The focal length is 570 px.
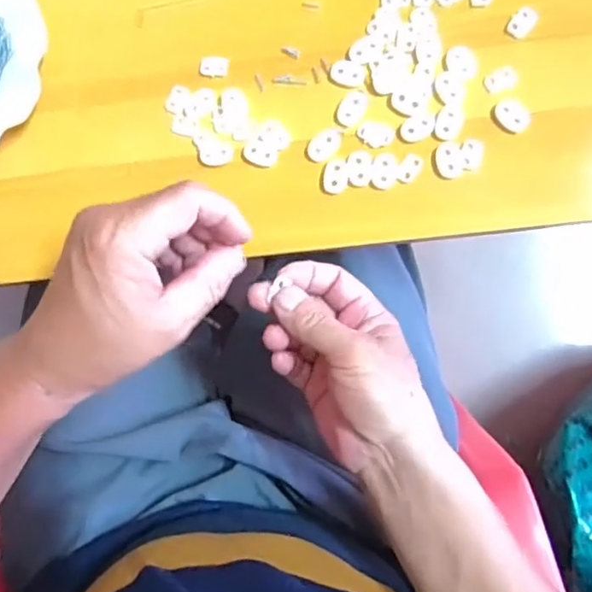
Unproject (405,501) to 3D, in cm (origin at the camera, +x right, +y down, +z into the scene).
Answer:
(6.0, 11.2, 31.8)

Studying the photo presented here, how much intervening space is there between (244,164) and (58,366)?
0.185 meters

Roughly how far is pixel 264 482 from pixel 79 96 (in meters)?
0.317

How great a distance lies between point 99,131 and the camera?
40.5cm

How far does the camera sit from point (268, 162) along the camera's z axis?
38.6 centimetres

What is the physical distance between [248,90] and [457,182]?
15.4 cm

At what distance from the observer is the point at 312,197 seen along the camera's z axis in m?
0.383

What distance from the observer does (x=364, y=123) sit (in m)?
0.382

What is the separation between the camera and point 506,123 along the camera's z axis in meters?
0.373

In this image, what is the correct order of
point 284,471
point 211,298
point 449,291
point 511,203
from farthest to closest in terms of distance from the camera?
point 449,291, point 284,471, point 511,203, point 211,298

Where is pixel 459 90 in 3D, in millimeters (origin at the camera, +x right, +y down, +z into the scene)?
(108, -136, 378)

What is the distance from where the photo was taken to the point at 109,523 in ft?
1.444

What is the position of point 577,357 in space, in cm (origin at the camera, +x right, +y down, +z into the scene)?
(40.6, 8.9, 84.1)

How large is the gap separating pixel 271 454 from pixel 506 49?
326mm

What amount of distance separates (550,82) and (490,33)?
5.1 centimetres

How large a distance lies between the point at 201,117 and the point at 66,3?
0.458ft

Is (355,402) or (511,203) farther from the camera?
(511,203)

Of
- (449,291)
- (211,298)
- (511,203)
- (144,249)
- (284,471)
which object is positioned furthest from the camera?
(449,291)

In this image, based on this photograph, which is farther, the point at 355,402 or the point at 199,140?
the point at 199,140

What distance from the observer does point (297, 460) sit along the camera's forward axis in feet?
1.422

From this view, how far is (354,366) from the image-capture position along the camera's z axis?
31.7 centimetres

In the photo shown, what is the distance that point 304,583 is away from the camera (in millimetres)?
331

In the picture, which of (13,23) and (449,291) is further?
(449,291)
